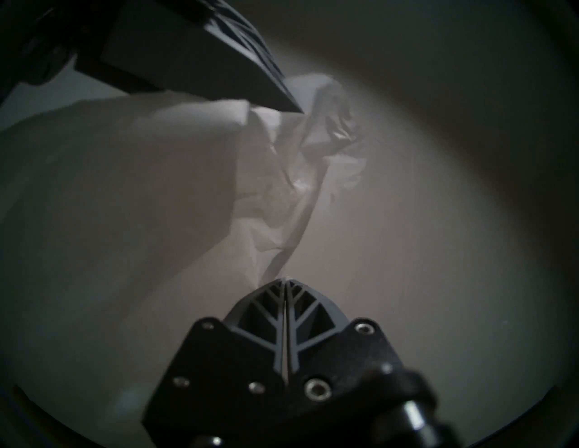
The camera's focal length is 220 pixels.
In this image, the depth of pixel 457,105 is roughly 68.4 cm.
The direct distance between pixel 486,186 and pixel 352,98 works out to 42.2 cm.
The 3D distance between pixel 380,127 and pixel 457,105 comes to 54.2 cm.
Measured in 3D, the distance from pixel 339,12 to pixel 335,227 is 65.4 cm.
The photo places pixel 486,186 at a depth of 49.8 cm.
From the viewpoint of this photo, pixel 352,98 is 49.4 cm away.
